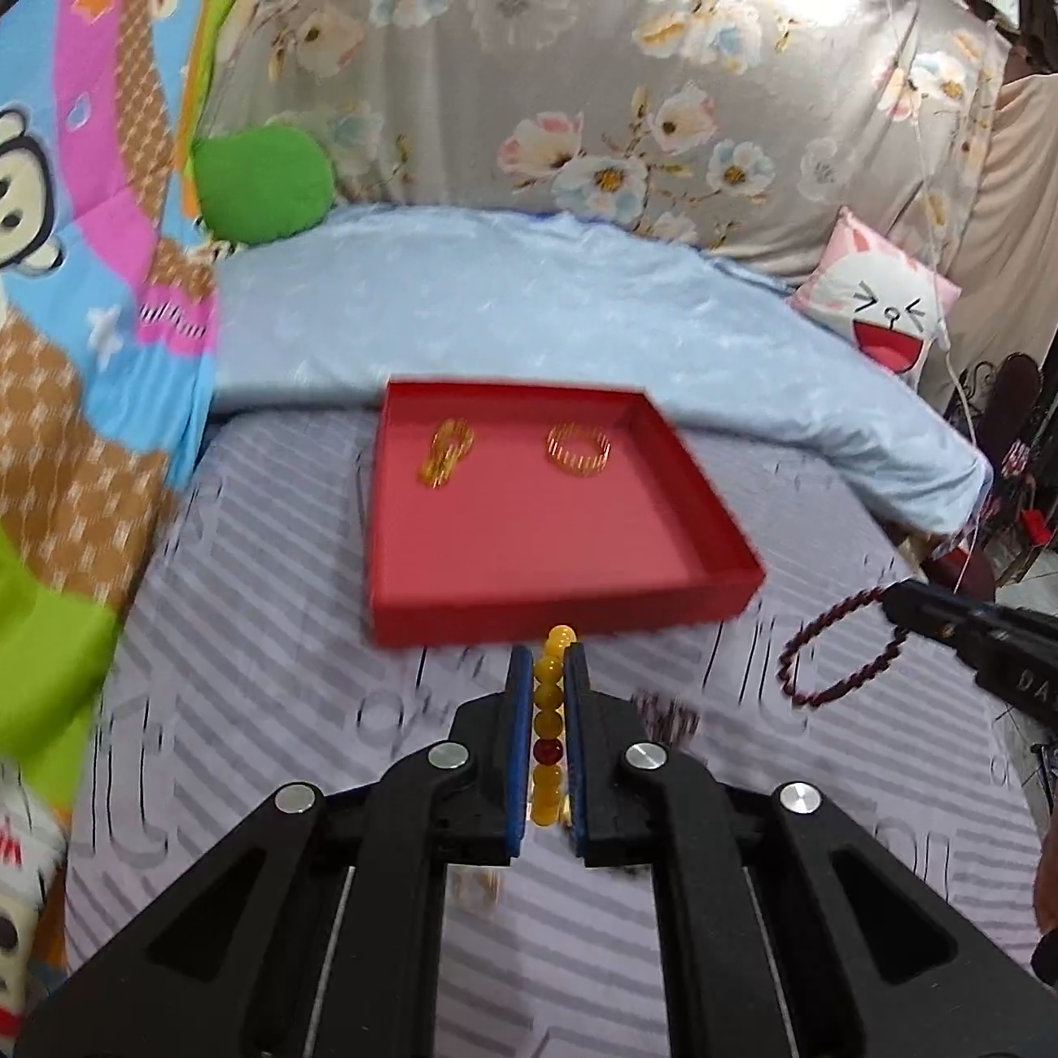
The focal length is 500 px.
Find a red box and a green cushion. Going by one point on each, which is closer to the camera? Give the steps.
Red box: at (516, 548), depth ≈ 35.4 cm
Green cushion: at (263, 181), depth ≈ 66.6 cm
Comparison: 35.4 < 66.6
Closer: red box
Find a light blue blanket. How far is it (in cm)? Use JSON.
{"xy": [376, 295], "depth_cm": 57.2}
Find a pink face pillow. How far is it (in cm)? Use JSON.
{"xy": [869, 291], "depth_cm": 91.0}
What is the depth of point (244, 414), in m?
0.416
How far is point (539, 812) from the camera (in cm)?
12.2
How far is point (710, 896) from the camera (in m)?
0.044
